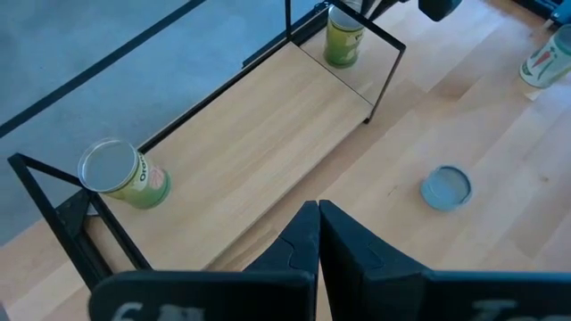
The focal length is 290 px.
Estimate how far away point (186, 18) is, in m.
1.76
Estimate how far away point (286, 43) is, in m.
0.53
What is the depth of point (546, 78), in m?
0.52
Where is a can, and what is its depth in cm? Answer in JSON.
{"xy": [118, 173], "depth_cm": 33.7}
